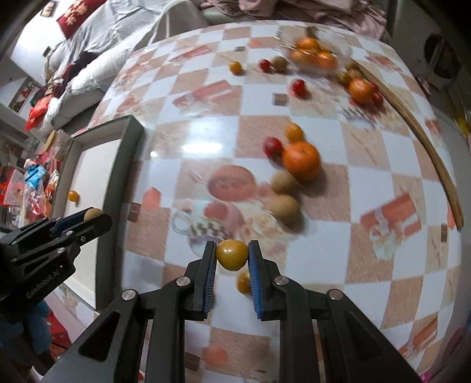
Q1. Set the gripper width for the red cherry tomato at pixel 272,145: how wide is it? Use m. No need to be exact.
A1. About 0.02 m

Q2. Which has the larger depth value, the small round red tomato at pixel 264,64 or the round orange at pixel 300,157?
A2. The small round red tomato

